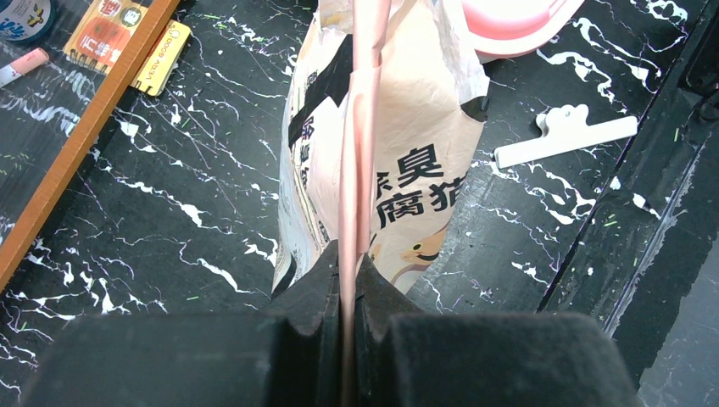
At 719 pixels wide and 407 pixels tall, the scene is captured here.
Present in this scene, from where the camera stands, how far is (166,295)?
359mm

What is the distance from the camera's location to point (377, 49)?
0.277 ft

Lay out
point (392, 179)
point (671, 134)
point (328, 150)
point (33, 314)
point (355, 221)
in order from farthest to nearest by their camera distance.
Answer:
point (671, 134) → point (33, 314) → point (392, 179) → point (328, 150) → point (355, 221)

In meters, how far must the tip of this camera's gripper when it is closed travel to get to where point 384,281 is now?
0.050

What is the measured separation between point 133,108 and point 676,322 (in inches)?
23.32

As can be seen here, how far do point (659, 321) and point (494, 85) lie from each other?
291 mm

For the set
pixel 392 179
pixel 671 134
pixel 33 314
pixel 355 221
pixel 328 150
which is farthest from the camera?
pixel 671 134

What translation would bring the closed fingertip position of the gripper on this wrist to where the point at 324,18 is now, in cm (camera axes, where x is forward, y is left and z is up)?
(2.3, 1.1, 10.7)

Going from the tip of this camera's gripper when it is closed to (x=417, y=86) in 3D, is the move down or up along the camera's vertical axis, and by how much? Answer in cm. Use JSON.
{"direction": "up", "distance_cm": 6.2}

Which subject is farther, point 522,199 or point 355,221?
point 522,199

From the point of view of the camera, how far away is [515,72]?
1.253ft

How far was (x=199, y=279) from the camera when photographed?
1.185ft

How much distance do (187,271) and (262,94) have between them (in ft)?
0.635

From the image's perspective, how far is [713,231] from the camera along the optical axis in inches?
14.61

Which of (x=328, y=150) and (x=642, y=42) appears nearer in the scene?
(x=328, y=150)

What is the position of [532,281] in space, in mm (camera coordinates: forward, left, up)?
(366, -180, -74)

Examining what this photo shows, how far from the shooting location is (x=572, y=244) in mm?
370

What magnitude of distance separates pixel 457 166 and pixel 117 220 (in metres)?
0.344

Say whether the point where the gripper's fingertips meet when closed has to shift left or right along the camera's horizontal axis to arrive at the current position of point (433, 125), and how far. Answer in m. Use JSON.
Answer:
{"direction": "right", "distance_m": 0.037}

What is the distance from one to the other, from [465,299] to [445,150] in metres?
0.239

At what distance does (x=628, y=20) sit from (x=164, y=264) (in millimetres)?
548

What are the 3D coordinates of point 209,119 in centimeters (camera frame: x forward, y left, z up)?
(37.3, 14.6, 8.9)

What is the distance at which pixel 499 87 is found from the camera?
0.380 meters

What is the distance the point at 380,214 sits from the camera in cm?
19.5

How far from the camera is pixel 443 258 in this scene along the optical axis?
366 mm

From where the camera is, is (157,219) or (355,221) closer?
(355,221)

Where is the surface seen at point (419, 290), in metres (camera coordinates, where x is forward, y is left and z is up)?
(0.364, -0.066, -0.083)
